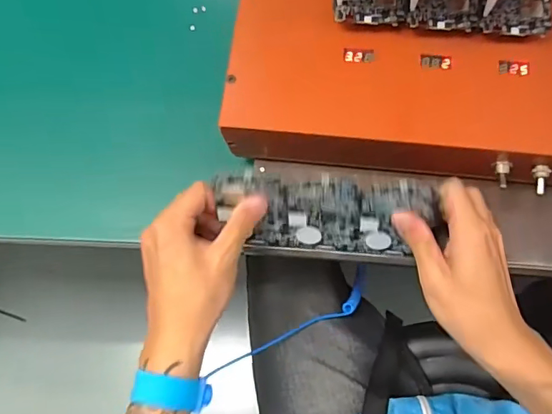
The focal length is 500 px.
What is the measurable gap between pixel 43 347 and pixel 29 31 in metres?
0.699

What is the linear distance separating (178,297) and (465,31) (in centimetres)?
29.1

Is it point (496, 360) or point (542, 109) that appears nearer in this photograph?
point (496, 360)

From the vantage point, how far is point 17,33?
809mm

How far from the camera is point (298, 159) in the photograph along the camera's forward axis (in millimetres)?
438

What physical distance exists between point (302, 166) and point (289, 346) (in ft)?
0.592

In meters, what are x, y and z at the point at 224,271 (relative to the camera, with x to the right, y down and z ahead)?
(-0.036, 0.047, 0.365)

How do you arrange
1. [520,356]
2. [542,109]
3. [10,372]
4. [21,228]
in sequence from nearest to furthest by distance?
[520,356] → [542,109] → [21,228] → [10,372]

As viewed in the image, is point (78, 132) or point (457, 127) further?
point (78, 132)

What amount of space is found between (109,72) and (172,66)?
11.6 cm

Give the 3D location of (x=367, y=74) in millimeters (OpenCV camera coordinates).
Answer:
(73, -104, 386)

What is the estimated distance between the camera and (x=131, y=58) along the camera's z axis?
3.052 ft

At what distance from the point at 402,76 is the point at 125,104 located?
0.663 metres

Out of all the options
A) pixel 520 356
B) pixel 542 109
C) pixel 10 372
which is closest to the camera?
pixel 520 356

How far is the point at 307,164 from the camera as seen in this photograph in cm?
43.6

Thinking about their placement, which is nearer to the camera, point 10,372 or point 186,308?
point 186,308

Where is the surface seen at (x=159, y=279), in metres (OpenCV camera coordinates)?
(-0.082, 0.052, 0.364)

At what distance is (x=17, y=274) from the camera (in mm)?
1141

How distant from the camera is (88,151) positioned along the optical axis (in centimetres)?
89.0

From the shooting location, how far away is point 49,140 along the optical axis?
33.17 inches

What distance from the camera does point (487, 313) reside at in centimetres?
32.5

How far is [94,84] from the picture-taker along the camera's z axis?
2.935ft

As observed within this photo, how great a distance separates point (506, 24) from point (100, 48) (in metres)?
0.727
